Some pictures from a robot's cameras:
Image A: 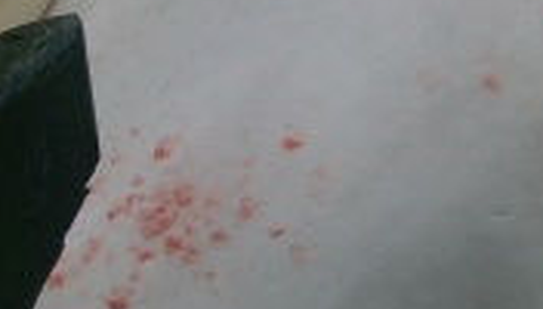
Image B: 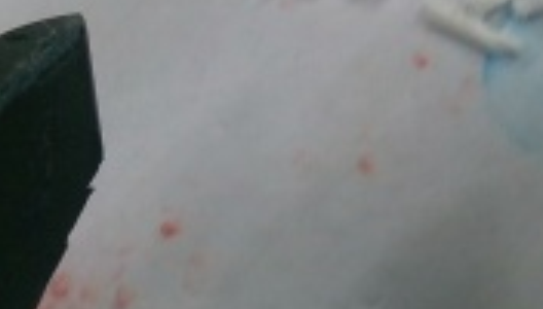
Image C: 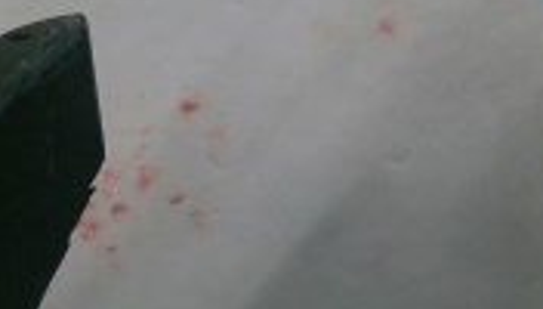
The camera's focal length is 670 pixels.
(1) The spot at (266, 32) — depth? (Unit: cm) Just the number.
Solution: 14.5
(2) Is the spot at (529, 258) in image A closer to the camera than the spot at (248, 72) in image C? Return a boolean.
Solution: true
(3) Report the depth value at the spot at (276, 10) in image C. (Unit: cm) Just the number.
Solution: 14.7
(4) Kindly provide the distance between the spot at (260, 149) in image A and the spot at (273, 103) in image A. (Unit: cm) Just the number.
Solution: 1.2
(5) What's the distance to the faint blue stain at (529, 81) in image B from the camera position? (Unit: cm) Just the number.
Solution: 14.2
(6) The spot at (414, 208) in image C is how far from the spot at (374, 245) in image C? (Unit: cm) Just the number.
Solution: 1.0
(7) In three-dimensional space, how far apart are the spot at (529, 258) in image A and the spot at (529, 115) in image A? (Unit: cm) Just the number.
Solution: 3.0
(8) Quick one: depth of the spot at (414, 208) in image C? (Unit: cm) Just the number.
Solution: 12.0
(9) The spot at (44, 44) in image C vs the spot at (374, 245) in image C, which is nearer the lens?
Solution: spot at (44, 44) in image C
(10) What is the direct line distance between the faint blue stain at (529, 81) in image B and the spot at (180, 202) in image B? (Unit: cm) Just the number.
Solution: 8.1
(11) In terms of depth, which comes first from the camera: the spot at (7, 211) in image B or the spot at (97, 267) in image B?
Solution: spot at (7, 211) in image B
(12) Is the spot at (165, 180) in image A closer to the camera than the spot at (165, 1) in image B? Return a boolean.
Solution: true
